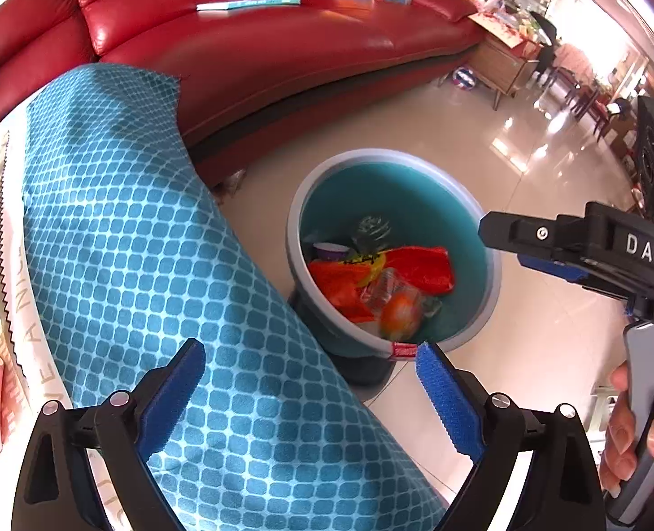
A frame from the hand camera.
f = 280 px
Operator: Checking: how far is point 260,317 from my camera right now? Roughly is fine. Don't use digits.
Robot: fourteen centimetres
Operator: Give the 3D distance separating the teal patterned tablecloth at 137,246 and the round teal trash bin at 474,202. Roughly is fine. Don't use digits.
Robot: thirty-four centimetres
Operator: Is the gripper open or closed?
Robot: Open
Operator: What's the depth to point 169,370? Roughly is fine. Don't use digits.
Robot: eight centimetres
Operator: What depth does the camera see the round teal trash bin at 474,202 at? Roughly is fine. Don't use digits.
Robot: twenty-nine centimetres
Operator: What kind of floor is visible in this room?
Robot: Shiny, light-coloured tiles
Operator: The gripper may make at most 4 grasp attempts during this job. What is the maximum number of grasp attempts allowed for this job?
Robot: The gripper is allowed at most 4 grasp attempts.
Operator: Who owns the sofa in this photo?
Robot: Can't tell from the photo.
